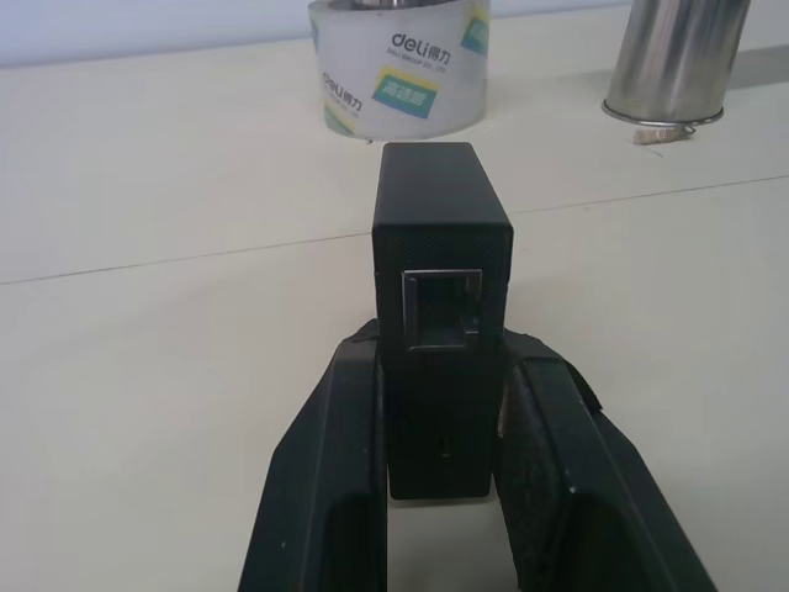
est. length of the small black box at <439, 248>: 3 inches
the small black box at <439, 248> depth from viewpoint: 3 inches
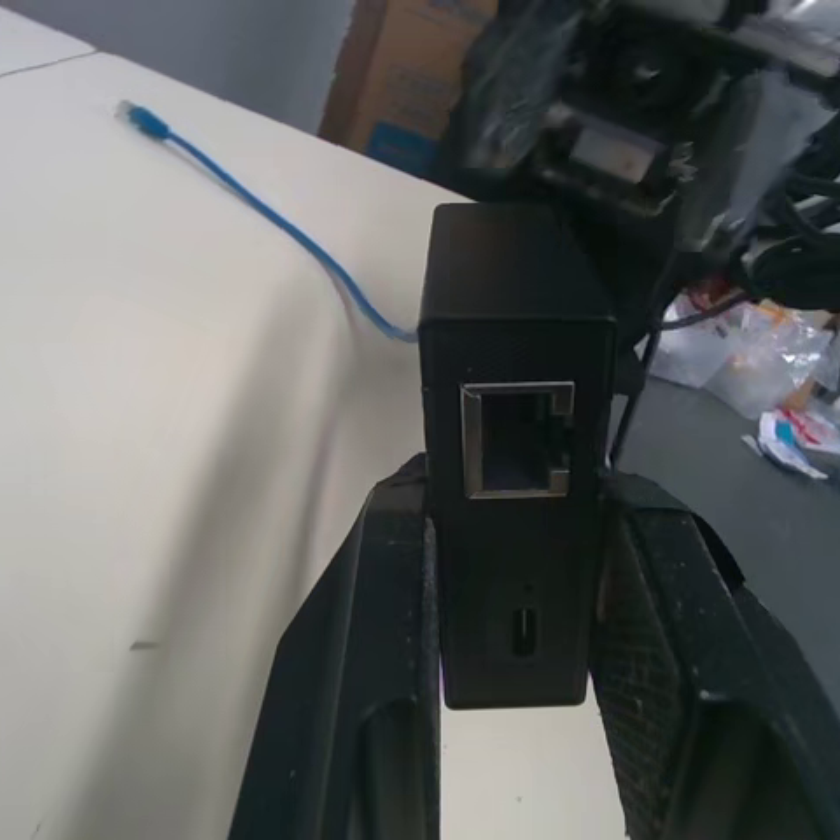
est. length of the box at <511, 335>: 3 inches
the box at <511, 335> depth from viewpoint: 3 inches
